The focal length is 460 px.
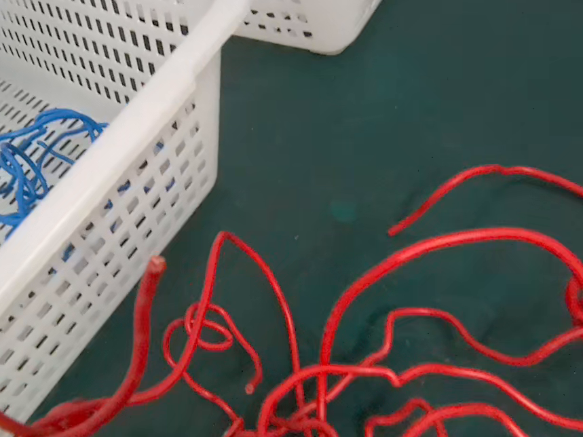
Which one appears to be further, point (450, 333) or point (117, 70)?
point (117, 70)

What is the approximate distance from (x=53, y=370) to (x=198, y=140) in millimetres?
118

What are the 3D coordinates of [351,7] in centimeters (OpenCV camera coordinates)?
(2.8, -10.3, 26.1)

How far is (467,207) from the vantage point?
0.226 metres

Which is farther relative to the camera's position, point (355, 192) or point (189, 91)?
point (355, 192)

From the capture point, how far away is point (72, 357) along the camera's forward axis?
19.8 centimetres

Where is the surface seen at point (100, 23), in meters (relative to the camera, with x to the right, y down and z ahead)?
(-0.110, -0.104, 0.251)

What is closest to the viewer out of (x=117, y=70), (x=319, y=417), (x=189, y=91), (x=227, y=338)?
(x=189, y=91)

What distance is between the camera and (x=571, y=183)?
8.80 inches

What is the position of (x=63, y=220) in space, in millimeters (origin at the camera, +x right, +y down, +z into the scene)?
(-66, 0, 121)

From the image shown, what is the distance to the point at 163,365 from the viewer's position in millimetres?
206

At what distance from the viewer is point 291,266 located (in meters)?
0.223

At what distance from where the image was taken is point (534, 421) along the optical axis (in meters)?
0.179

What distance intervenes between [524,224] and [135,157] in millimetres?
167

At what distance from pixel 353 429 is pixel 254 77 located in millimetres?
201

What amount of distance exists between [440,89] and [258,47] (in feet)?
0.379

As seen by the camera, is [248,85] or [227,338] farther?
[248,85]

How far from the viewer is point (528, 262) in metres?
0.210

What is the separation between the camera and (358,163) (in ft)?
0.816

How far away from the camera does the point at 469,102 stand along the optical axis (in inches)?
10.12

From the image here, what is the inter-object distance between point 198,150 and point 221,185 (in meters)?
0.051

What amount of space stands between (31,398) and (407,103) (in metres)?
0.233

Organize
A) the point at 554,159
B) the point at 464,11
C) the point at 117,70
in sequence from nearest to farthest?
the point at 554,159 → the point at 117,70 → the point at 464,11
